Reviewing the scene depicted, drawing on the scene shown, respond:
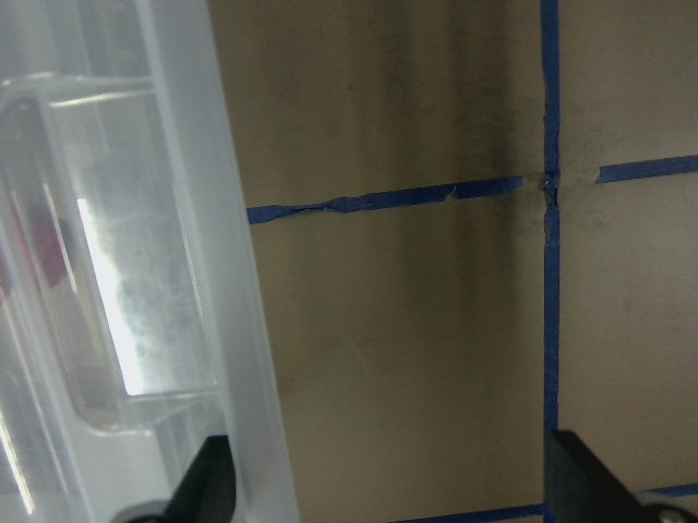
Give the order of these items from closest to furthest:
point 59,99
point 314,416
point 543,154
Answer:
point 59,99, point 543,154, point 314,416

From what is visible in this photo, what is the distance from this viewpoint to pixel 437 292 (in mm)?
321

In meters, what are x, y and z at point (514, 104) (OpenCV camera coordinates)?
(0.092, -0.089, 0.291)

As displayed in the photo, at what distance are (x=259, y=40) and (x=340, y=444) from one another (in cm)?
26.2

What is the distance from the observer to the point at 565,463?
132 mm

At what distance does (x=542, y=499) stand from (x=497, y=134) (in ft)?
0.87

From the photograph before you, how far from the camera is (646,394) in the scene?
0.35 meters

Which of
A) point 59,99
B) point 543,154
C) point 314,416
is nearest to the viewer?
point 59,99

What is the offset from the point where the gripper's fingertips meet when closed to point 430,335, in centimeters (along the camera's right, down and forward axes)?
(3.8, -1.0, 16.9)

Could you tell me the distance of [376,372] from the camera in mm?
334

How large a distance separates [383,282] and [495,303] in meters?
0.07

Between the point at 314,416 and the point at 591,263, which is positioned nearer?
the point at 591,263

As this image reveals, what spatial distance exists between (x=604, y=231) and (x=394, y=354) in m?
0.15

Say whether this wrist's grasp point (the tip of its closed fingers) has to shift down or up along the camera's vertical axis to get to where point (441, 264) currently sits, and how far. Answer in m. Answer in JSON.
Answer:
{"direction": "up", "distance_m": 0.056}

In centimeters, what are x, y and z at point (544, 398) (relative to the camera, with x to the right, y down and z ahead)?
(12.9, 9.6, 34.5)

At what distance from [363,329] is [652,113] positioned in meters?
0.22

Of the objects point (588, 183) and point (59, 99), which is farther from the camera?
point (588, 183)

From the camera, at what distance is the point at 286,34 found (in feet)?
0.91

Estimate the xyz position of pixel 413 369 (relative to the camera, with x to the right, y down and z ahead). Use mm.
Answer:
(39, 74, 335)

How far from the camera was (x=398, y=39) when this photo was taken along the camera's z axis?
28.0cm

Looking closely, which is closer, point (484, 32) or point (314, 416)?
point (484, 32)

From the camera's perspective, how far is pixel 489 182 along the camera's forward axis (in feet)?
0.99

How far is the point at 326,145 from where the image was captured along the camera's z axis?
0.29 m

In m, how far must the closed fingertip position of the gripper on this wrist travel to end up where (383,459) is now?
0.21

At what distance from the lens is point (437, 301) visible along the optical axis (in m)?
0.32

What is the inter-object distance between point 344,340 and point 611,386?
0.611 ft

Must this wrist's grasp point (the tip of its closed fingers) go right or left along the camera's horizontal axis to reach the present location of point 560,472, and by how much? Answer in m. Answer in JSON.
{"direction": "right", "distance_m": 0.044}
